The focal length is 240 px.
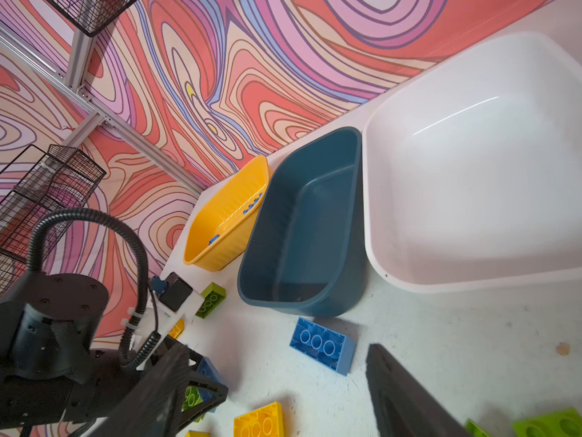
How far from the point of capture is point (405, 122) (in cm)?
33.1

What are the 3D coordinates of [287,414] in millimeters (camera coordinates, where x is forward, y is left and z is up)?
(259, 5, -194)

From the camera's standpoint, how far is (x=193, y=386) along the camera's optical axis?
10.40 inches

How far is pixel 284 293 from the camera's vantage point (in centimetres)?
34.7

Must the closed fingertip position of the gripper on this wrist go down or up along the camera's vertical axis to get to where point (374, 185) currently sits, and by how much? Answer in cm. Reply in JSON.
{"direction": "up", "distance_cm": 8.4}

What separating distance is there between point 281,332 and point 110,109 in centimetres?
81.5

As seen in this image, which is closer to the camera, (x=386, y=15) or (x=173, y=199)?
(x=386, y=15)

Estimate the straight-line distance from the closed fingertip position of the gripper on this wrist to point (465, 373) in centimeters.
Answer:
17.8

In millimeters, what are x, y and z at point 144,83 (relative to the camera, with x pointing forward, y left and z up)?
(616, 388, 333)

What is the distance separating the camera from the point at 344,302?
9.97 inches

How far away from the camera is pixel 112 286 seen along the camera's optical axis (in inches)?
26.53

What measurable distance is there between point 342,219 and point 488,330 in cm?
18.8

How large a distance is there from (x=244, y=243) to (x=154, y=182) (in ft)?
1.782

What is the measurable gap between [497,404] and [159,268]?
83.4cm

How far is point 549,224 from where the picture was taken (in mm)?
207

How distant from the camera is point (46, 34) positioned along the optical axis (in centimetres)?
55.7

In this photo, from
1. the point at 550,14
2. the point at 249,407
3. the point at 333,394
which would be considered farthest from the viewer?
the point at 550,14

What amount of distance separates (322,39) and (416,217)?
1.162ft

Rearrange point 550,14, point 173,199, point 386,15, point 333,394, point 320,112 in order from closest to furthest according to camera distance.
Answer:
point 333,394 → point 550,14 → point 386,15 → point 320,112 → point 173,199

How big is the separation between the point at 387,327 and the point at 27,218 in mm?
781

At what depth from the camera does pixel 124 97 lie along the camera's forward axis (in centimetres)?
66.8

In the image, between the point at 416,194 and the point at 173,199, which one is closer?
the point at 416,194

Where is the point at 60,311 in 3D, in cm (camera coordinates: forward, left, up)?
(17.7, 17.9, -6.8)

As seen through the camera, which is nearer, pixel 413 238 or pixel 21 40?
pixel 413 238

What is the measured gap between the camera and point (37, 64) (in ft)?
1.968

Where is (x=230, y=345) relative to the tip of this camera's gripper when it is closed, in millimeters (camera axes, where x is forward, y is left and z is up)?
(272, 85, -129)

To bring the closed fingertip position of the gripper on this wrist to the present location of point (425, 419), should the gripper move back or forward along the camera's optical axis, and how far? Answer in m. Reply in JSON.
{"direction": "back", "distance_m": 0.031}
